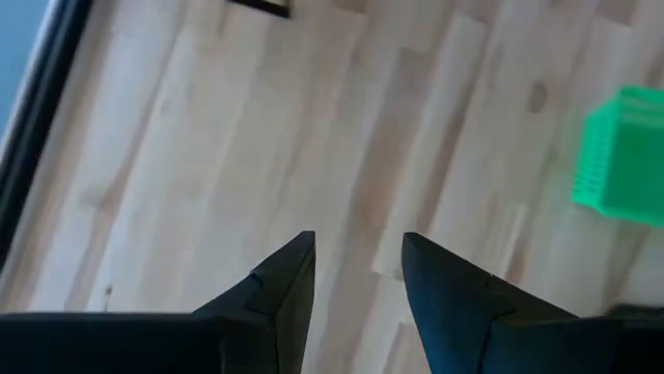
Prompt: How should I move, left or right, to get my gripper in line with the green basket at (x=618, y=178)? Tell me briefly.
Response: Relative to the gripper, the green basket at (x=618, y=178) is on the right.

Prompt: the depth at the green basket at (x=618, y=178)? Tell me briefly.
Response: In this image, the depth of the green basket at (x=618, y=178) is roughly 0.340 metres.

